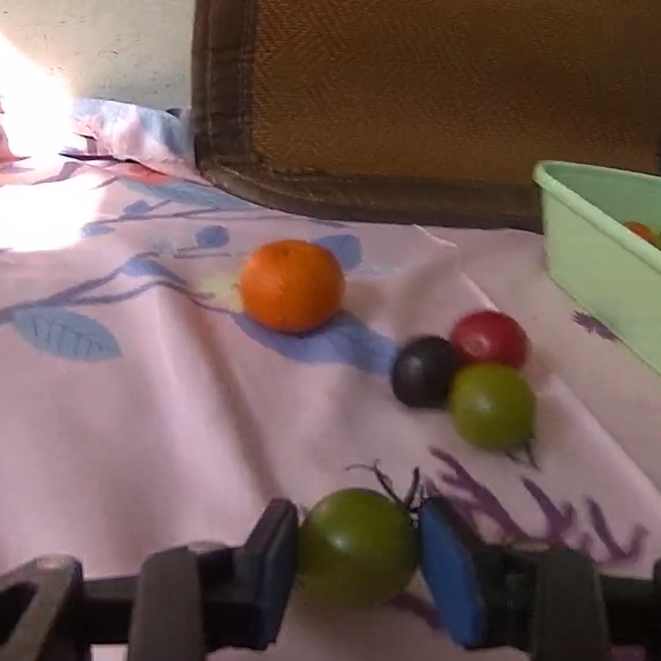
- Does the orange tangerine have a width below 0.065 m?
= Yes
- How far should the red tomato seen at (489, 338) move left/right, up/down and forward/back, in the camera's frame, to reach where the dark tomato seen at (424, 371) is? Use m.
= 0.024 to the left, 0.011 down and 0.017 back
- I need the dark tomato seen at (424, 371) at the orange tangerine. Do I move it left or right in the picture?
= left
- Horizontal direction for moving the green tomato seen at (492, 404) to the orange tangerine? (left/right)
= left
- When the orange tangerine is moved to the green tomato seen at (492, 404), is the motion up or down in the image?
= down
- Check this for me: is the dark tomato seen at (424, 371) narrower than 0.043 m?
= Yes
